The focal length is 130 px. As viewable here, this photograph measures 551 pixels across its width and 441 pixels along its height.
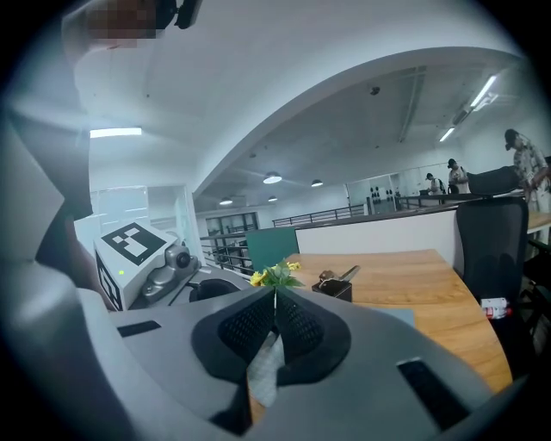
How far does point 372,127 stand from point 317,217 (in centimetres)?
397.2

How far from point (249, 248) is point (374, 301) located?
1.361m

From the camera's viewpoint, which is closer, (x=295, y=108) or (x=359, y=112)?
(x=295, y=108)

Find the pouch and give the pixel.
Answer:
(263, 368)

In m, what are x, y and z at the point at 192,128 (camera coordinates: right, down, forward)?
(-1.739, -1.905, 2.043)

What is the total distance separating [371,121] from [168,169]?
5261mm

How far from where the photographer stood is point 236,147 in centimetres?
158.0

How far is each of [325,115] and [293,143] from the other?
116.9 centimetres

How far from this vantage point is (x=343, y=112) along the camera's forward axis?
7.538ft

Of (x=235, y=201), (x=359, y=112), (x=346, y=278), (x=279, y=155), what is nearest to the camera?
(x=346, y=278)

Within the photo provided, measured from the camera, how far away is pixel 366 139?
3.281 m

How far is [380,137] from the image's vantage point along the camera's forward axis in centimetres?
309.0

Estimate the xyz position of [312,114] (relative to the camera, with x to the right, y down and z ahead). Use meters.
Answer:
(0.809, -2.438, 2.393)

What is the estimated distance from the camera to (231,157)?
1.783 metres

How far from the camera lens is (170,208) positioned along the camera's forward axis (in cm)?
309.9

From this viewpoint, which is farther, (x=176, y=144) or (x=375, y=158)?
(x=375, y=158)

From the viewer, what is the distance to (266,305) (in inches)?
3.58

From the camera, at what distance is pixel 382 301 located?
32.8 cm
